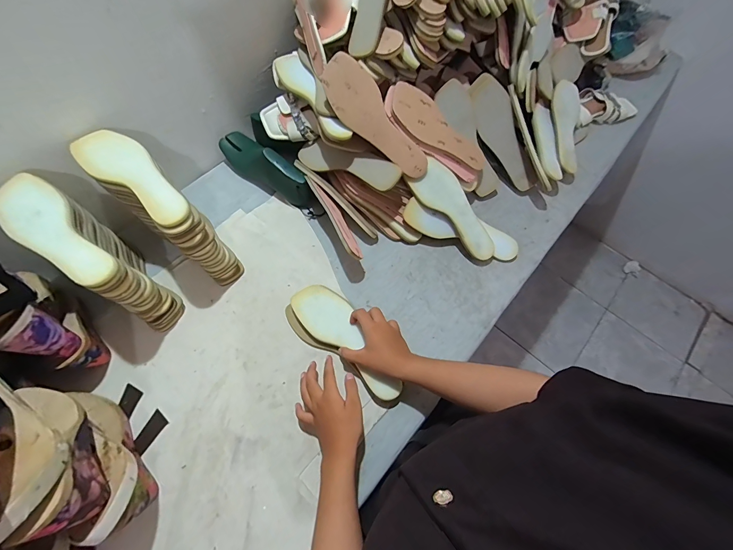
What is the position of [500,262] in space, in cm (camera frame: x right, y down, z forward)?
(26.9, -2.5, 66.4)

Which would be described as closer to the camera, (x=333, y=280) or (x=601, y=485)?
(x=601, y=485)

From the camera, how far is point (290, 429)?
1.738 feet

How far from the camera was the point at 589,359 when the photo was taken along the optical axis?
1.32 metres

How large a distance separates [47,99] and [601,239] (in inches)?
74.37

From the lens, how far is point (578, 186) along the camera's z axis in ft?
2.50

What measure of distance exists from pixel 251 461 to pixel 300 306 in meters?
0.25

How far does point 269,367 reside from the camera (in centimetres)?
57.1

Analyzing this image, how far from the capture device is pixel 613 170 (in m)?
1.22

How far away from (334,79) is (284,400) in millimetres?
543

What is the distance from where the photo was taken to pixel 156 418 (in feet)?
1.76

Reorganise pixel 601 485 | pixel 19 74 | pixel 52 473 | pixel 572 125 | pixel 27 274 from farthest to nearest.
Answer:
pixel 572 125, pixel 27 274, pixel 19 74, pixel 52 473, pixel 601 485

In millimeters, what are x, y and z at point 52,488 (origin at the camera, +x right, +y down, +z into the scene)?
(-293, 199, 307)

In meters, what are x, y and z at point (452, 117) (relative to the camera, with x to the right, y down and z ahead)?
(0.177, -0.324, 0.678)

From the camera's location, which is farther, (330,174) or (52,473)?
(330,174)

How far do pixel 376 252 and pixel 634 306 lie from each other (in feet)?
4.42

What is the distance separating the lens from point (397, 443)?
1.715 feet

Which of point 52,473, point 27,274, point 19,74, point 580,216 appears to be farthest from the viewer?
point 580,216

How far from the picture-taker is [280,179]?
2.210 ft

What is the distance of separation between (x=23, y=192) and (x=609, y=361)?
5.698 feet

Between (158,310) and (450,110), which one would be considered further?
(450,110)

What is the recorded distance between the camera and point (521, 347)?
4.452 feet

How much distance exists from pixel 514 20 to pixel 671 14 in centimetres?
48.1
